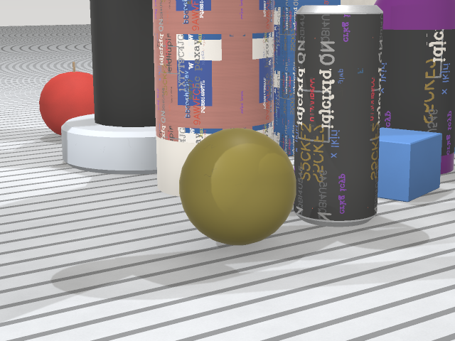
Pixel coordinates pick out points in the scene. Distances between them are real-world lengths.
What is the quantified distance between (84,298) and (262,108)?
23.9 centimetres

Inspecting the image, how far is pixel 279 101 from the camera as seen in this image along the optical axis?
72.5 centimetres

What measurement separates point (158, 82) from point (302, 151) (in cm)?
13.7

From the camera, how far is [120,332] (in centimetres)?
34.0

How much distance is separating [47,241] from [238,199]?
123mm

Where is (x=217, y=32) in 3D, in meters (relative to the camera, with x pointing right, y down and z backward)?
(-0.007, -0.094, -0.546)

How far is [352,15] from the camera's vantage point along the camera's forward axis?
46.7 cm

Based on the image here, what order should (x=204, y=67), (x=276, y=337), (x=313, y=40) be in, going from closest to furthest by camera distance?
(x=276, y=337) → (x=313, y=40) → (x=204, y=67)

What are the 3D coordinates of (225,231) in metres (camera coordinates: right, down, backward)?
(-0.001, 0.033, -0.436)

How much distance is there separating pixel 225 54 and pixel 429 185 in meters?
0.17

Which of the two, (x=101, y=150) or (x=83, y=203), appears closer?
(x=83, y=203)

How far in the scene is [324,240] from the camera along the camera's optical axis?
46.9cm

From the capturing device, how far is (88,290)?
15.34 inches

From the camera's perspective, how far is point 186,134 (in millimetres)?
564

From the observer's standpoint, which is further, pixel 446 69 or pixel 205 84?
pixel 446 69

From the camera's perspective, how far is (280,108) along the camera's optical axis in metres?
0.72

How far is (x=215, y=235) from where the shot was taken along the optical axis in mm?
443
